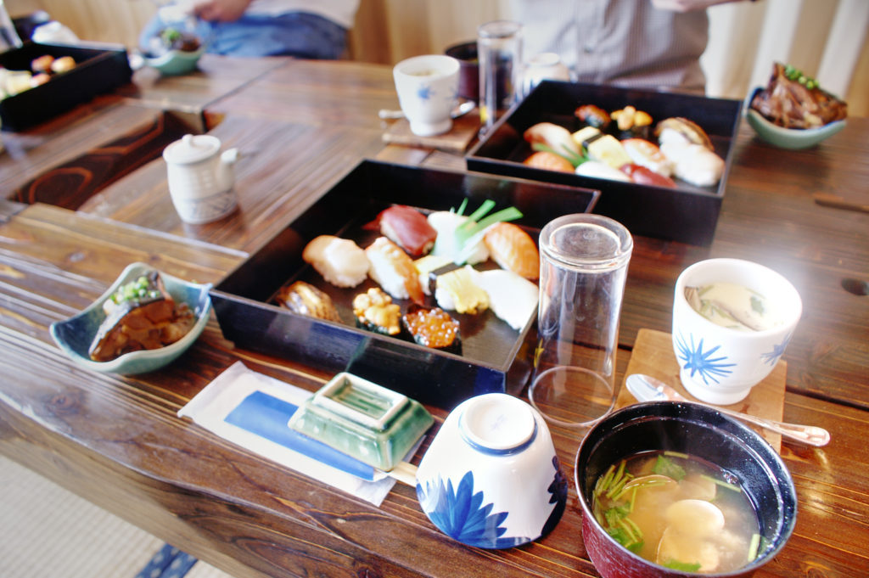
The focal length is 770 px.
larger physical object the empty drinking glass at pixel (579, 318) or the wooden coaster at pixel (667, 371)	The empty drinking glass.
the silver spoon at pixel (670, 394) camera range	45 centimetres.
